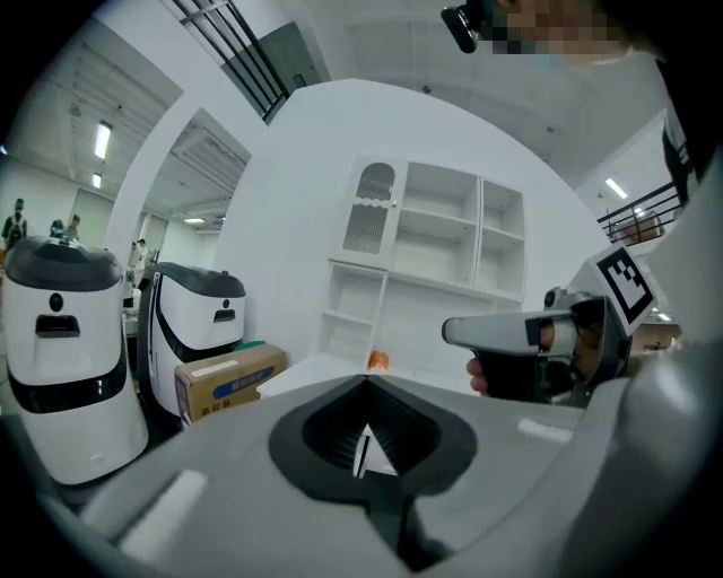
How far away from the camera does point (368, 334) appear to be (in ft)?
3.23

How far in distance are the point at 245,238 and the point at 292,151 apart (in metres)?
0.89

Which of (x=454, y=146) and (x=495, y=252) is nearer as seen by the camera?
(x=495, y=252)

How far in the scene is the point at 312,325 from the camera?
3.428 ft

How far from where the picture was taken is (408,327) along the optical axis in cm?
95.8

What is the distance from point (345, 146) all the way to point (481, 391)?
5.327ft

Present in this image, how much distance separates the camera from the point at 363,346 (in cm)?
98.3

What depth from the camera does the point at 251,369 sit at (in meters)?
0.70

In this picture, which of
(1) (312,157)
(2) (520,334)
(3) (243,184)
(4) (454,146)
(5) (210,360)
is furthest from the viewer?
(3) (243,184)

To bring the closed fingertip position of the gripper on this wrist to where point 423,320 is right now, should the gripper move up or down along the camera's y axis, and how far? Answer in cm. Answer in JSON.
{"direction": "down", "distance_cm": 11.4}

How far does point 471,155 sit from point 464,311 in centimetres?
117.0

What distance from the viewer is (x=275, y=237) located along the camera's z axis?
3.773 ft

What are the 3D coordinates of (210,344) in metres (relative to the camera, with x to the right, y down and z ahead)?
(-0.810, 0.286, 0.704)

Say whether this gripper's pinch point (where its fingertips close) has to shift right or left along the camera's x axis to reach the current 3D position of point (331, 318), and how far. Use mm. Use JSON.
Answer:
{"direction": "left", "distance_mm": 188}

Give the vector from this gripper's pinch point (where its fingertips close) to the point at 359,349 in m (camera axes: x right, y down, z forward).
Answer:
(-0.030, 0.295, 0.875)

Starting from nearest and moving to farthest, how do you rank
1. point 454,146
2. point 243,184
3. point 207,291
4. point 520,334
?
point 520,334 → point 207,291 → point 454,146 → point 243,184

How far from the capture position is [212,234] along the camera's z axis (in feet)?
12.96

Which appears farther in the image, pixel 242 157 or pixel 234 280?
pixel 242 157

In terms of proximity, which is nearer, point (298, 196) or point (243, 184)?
point (298, 196)

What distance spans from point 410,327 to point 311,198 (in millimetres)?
1118

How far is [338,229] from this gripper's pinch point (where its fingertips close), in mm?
788

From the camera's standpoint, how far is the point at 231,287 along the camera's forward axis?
2.781 ft

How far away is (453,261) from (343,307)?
28.11 inches

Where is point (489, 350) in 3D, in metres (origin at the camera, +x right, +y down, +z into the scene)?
(0.096, 0.045, 0.109)

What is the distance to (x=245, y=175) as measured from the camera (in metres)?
1.30

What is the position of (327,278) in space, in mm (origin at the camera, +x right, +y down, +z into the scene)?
(-175, -62, 806)

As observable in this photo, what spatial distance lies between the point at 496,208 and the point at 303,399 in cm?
133.4
